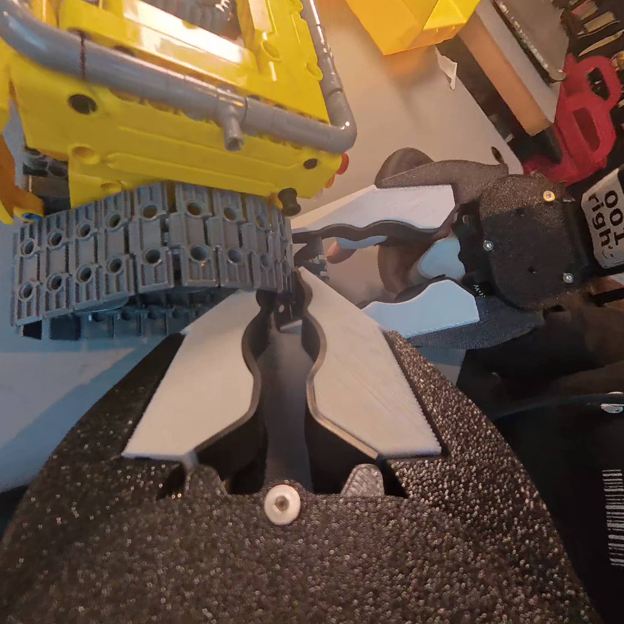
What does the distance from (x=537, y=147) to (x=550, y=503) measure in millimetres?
888

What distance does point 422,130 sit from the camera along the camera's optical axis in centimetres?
41.4

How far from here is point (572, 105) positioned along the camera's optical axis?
2.649ft

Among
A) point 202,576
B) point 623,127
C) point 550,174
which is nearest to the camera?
point 202,576

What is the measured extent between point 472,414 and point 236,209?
0.310 feet

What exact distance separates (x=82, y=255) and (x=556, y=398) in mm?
316

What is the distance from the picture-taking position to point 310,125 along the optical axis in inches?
3.68

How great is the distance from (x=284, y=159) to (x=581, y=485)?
0.848 feet

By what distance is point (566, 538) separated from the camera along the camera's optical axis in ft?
0.66

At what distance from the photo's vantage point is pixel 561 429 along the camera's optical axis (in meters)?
0.24

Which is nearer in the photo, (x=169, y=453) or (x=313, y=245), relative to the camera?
(x=169, y=453)

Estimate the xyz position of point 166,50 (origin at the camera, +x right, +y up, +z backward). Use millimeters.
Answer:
(-35, 63, -72)

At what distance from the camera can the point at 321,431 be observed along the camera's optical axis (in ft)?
0.24

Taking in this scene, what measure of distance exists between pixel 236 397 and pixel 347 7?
1.764 feet

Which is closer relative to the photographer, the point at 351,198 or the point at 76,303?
the point at 76,303

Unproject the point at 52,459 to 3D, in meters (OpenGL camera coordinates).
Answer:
(-0.052, -0.029, -0.060)

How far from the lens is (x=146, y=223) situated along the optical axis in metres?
0.10

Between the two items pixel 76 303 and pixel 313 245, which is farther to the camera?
pixel 313 245

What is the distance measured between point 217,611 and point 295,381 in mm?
157

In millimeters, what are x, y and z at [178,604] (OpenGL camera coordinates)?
(-18, -39, -42)

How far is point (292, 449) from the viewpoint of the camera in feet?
0.60

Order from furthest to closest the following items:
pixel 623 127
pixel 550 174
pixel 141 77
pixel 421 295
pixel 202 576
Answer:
pixel 623 127 → pixel 550 174 → pixel 421 295 → pixel 141 77 → pixel 202 576

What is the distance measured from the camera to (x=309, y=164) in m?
0.10
